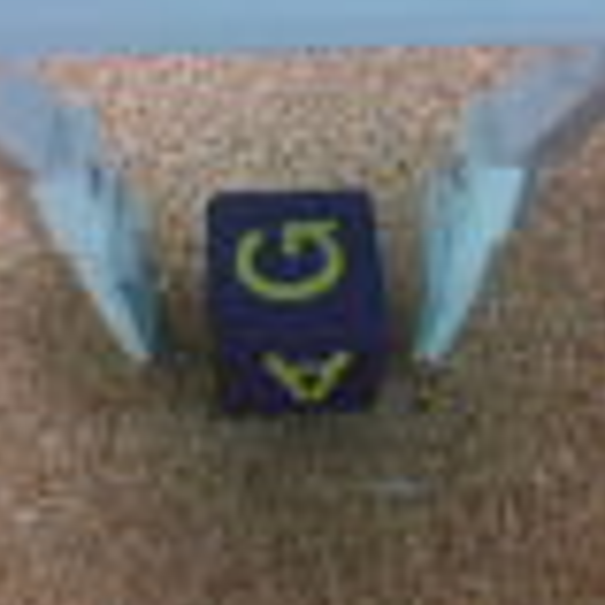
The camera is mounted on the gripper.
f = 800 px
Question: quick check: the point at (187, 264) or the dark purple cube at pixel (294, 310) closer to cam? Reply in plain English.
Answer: Out of the point at (187, 264) and the dark purple cube at pixel (294, 310), closest to the camera is the dark purple cube at pixel (294, 310).

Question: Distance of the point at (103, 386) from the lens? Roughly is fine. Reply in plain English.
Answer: The picture puts the point at (103, 386) at a depth of 173 millimeters.

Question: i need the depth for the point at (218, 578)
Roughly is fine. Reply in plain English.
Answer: The depth of the point at (218, 578) is 155 millimeters.

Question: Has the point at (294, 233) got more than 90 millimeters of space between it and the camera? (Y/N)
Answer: Y.

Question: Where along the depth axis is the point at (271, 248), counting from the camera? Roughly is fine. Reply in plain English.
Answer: The point at (271, 248) lies at roughly 154 millimeters from the camera.

